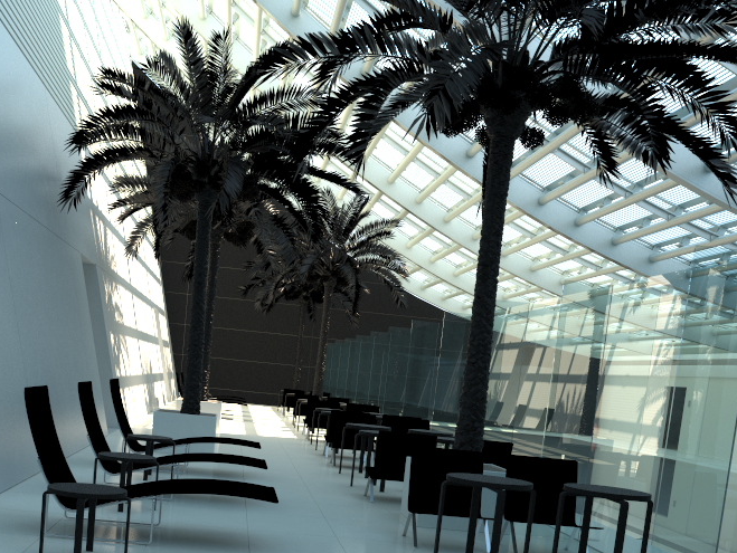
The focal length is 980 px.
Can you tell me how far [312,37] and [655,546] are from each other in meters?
6.16

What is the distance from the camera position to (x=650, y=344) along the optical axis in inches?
362

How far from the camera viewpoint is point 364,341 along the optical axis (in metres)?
27.1

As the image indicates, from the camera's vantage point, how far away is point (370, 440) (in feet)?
47.2

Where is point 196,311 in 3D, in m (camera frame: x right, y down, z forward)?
(-2.78, 0.54, 15.92)

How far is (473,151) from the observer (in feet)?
73.3

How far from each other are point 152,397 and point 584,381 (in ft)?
64.0

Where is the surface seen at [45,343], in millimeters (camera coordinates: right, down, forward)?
(-4291, 848, 12846)

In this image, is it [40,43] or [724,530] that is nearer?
[724,530]

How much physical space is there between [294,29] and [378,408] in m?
8.33

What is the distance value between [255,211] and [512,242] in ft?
39.3

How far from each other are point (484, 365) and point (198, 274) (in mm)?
6808

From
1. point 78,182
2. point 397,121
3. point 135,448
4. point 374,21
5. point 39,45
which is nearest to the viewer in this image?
point 374,21

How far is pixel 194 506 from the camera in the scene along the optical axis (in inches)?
381

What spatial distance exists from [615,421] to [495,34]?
8758 millimetres

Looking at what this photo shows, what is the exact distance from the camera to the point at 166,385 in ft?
115

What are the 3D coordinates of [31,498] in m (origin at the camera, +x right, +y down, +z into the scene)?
(-3.26, 2.10, 9.06)

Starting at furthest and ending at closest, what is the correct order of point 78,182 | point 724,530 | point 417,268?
point 417,268 → point 78,182 → point 724,530

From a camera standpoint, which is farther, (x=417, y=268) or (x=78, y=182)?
(x=417, y=268)

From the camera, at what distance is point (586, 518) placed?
8175 mm

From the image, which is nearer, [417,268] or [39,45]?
[39,45]

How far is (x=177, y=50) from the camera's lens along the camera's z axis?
34.4 meters

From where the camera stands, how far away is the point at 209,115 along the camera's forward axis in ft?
51.6
